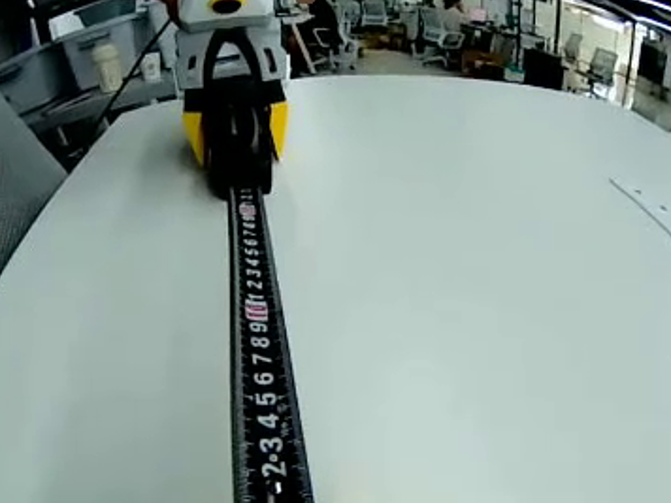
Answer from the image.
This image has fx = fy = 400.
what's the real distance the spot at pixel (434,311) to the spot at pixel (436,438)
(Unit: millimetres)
My estimate is 69 mm.
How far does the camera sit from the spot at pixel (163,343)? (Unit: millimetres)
About 174 mm from the camera.
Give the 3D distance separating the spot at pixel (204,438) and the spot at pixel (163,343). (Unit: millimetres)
59 mm or so.
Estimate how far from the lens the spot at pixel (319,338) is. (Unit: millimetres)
The camera is 178 mm from the spot at pixel (319,338).
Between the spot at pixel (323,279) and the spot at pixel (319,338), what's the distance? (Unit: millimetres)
They're about 42 mm apart.
